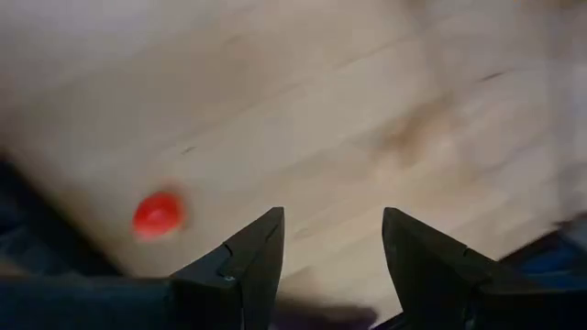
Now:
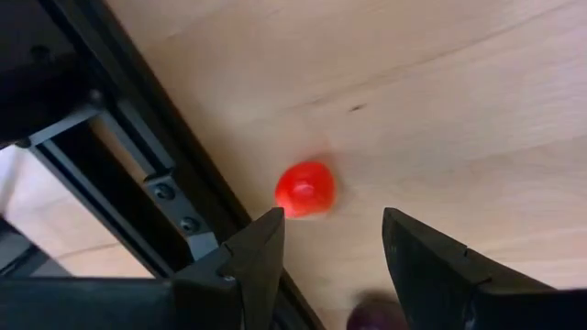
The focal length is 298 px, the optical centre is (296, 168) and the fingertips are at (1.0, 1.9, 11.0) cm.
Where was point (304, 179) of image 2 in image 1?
[158, 207]
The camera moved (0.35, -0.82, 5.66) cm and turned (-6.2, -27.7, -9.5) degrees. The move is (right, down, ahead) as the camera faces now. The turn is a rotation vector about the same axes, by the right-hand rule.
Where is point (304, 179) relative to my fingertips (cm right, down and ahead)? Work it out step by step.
Match in image 1: (158, 207)
Lens distortion: small
With the camera's turn undone = (158, 207) rotated by (6.2, 27.7, 9.5) degrees = (309, 162)
Shift in y = 162 - 179 = -17 px
Pixels from centre = 162 - 168 = -6 px
Depth = (focal length · move down - pixels from centre · move ahead) / shift = (298 · (-0.82) - (-6) · 5.66) / (-17) = (-244.36 - (-33.96)) / (-17) = -210.4 / (-17) = 12.4 cm
Right of the camera = (x - centre x) · depth / focal length = (304 - 296) · 12.4 / 298 = 0.3 cm
Down from the camera = (y - centre y) · depth / focal length = (179 - 168) · 12.4 / 298 = 0.5 cm
Offset = (right, down, depth) - fingertips = (0.3, 0.5, 12.4) - (1.0, 1.9, 11.0) = (-0.7, -1.4, 1.4) cm
If I closed now, would that point be between the fingertips? no
